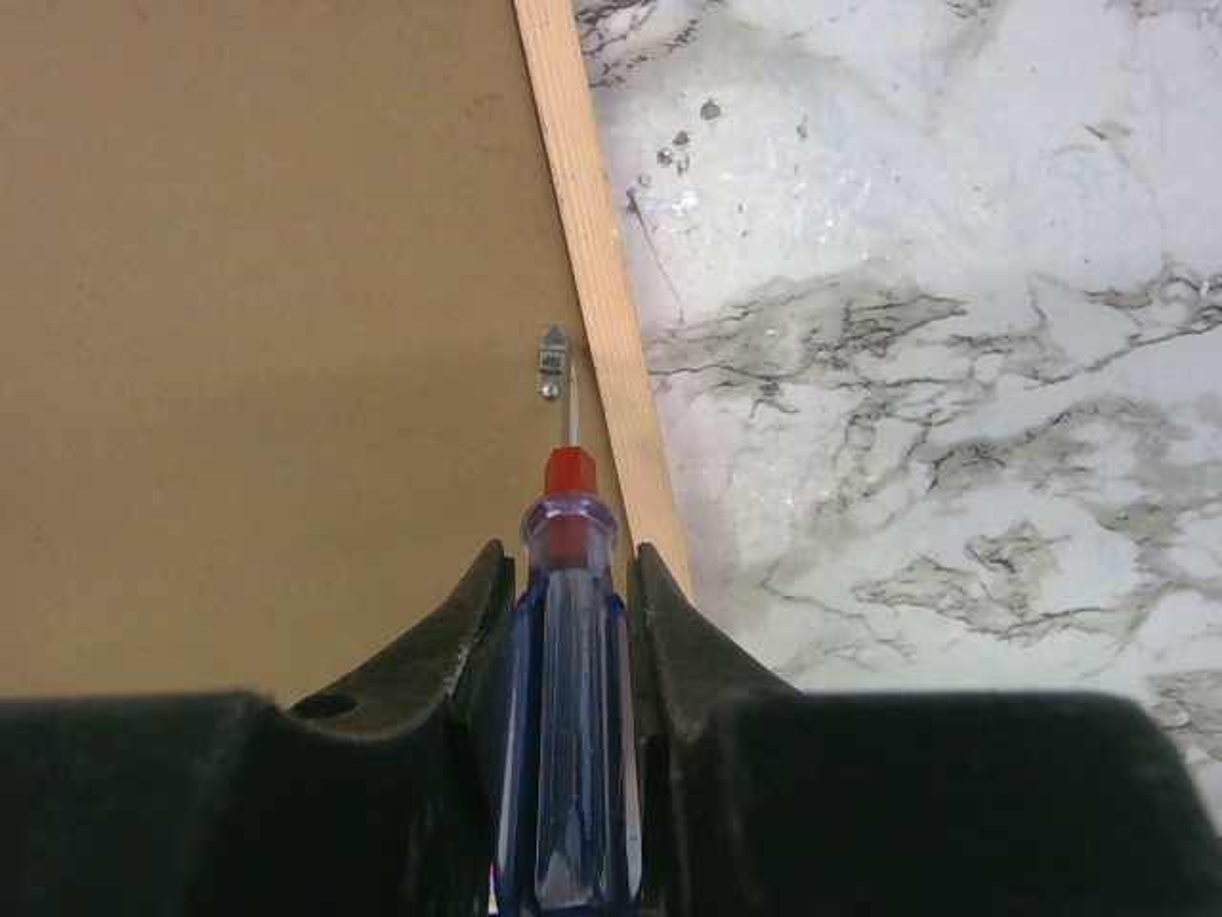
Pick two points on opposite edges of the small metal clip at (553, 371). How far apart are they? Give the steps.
Real span ~ 2.3 cm
Endpoints: (553, 325), (553, 400)
Span in the image = 400 - 325 = 75 px
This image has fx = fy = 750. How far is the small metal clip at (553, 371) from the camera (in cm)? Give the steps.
Distance from the camera = focal length * real span / span in the image = 750 * 2.3 / 75 = 23.0 cm
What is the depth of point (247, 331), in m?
0.22
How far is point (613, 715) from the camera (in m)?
0.11
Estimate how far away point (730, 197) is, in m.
0.23
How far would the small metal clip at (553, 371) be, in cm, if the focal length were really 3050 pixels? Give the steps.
Distance from the camera = focal length * real span / span in the image = 3050 * 2.3 / 75 = 93.5 cm
